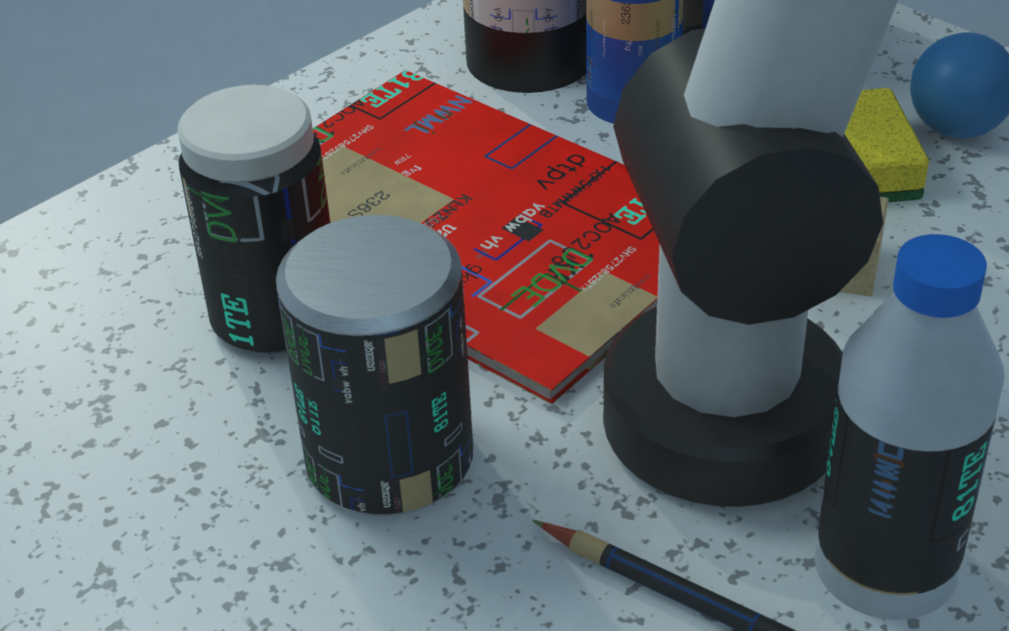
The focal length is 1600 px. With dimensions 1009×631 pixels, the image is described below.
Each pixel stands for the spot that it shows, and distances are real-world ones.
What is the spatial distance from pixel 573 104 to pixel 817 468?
0.318 meters

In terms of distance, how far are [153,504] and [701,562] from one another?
23.6 cm

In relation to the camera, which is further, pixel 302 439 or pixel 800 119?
pixel 302 439

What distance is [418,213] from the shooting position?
82.9 cm

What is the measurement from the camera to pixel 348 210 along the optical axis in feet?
2.735

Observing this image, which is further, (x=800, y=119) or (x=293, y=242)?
(x=293, y=242)

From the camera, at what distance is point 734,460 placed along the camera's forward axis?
0.657 meters

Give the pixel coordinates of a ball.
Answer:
(962, 85)

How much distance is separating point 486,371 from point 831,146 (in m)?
0.229

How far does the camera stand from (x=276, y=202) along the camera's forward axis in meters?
0.703

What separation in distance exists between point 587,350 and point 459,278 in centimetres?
12.8

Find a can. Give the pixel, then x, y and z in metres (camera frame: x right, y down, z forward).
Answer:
(378, 362), at (-0.049, 0.018, 0.621)

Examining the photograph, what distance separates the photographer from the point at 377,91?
3.016 feet

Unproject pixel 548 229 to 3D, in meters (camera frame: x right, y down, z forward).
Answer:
(0.022, -0.043, 0.815)

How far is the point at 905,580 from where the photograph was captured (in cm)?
61.6

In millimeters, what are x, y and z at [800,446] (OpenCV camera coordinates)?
(122, 54, 661)

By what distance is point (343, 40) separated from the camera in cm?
282.5

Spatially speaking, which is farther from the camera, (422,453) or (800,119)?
(422,453)

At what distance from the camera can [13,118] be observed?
2.668 meters
